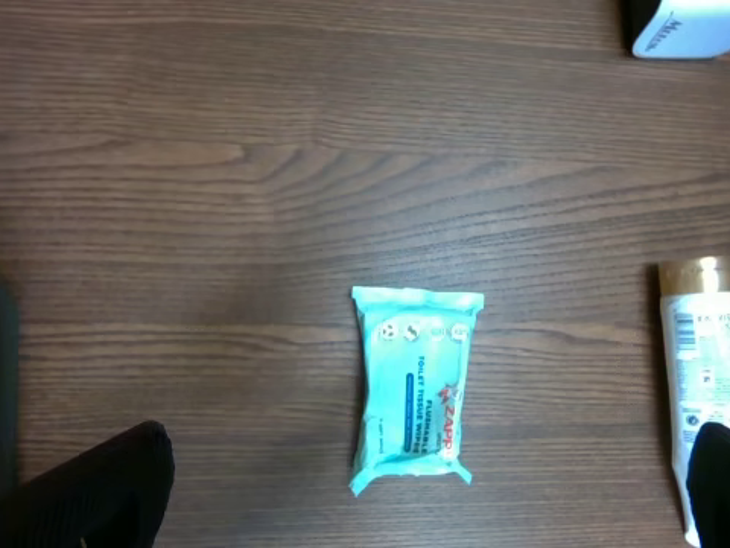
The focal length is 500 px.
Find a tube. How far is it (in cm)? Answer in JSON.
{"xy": [698, 297], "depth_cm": 33.0}
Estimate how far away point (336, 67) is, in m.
0.352
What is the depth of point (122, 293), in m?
0.318
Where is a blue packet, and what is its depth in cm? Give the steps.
Location: (414, 320)
Edges: (416, 476), (417, 290)
Apparent span = sqrt((417 - 416)^2 + (476 - 290)^2) = 186 px
True span: about 11.8 cm
Depth = focal length * true span / apparent span = 500 * 11.8 / 186 = 31.7 cm
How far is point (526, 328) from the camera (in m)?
0.355
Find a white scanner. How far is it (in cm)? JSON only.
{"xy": [685, 29], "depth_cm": 35.6}
